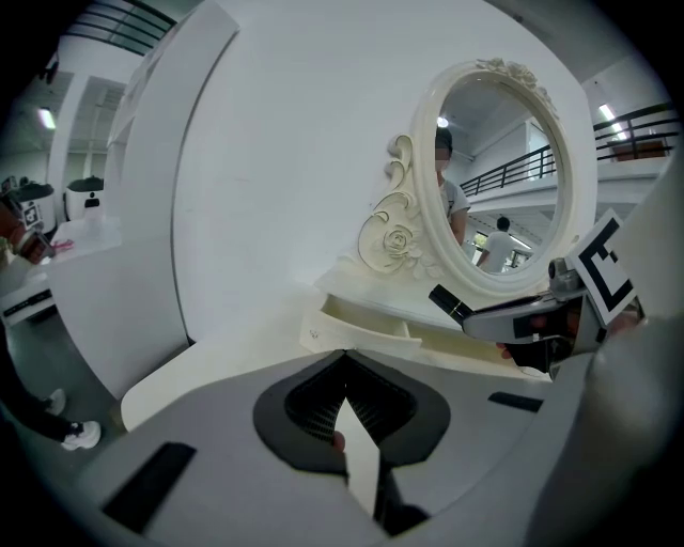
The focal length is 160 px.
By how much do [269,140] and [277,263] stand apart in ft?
1.18

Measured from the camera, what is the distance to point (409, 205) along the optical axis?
1.000 feet

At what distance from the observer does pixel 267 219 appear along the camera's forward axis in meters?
0.42

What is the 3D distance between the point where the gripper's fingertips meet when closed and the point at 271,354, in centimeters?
16.1

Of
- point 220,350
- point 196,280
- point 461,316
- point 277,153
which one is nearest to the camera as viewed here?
point 461,316

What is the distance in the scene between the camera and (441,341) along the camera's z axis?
33.5cm

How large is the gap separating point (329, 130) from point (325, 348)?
1.560 ft

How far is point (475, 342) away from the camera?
1.148 feet

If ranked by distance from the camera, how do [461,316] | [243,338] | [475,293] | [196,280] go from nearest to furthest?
[461,316]
[243,338]
[475,293]
[196,280]

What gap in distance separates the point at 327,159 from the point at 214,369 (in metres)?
0.46

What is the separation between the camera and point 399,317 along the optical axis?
9.77 inches

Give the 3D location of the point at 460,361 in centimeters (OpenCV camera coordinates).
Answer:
(24.7, 18.9, 27.3)

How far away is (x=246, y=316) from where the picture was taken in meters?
0.26

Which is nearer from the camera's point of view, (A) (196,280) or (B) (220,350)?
(B) (220,350)

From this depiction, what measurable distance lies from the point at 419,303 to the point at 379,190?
0.26 meters

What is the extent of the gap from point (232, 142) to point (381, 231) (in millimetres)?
554

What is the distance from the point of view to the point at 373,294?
27.8cm

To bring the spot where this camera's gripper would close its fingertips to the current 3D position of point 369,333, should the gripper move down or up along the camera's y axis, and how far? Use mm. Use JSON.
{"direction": "down", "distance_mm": 24}

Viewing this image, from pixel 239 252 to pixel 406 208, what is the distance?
1.622 feet

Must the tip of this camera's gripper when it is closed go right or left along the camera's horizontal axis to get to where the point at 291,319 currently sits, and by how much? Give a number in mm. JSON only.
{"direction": "left", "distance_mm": 107}

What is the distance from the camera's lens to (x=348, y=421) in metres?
0.14

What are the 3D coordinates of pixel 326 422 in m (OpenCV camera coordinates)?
(-0.010, 0.087, 0.074)

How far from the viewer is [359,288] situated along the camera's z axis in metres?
0.29

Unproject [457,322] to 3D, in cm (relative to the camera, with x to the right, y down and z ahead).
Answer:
(13.2, 5.7, 16.0)

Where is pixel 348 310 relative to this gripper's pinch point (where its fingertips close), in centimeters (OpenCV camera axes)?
(0.2, 1.5, 17.6)

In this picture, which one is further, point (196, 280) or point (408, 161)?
point (196, 280)

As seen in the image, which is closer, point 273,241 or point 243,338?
point 243,338
